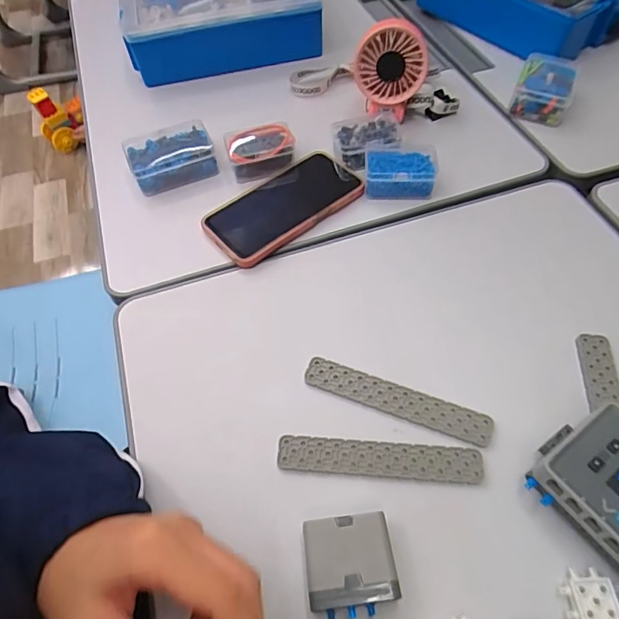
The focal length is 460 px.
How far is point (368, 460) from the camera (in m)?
0.34
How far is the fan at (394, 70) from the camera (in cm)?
52.6
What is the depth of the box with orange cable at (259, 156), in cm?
51.8
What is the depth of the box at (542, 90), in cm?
56.5
